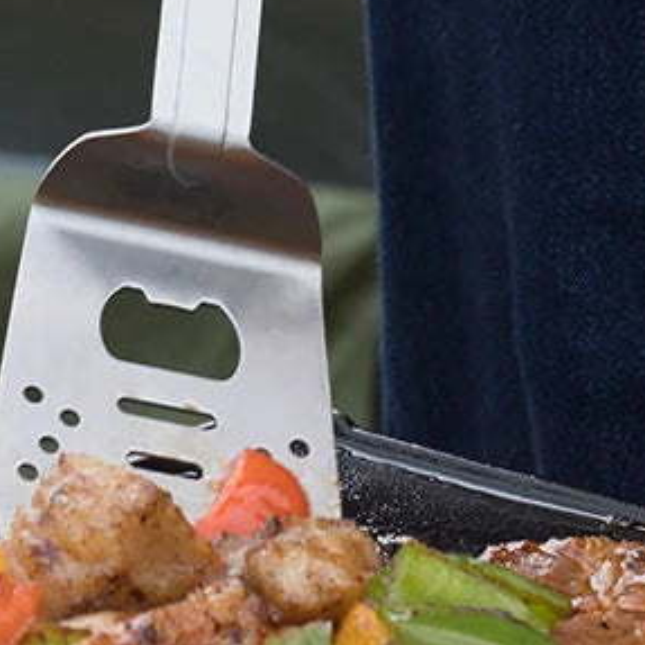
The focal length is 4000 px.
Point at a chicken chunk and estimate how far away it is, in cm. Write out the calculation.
Location: (104, 540)
Edges: (12, 524), (221, 565)
Size in pixels = √((221 − 12)² + (565 − 524)²) = 213 px
Physical size ≈ 4.7 cm
Depth = focal length × physical size / size in pixels = 4000 × 4.7 / 213 = 88.3 cm
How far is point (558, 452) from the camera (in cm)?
114.7
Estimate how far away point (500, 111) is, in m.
1.142
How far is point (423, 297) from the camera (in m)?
1.213
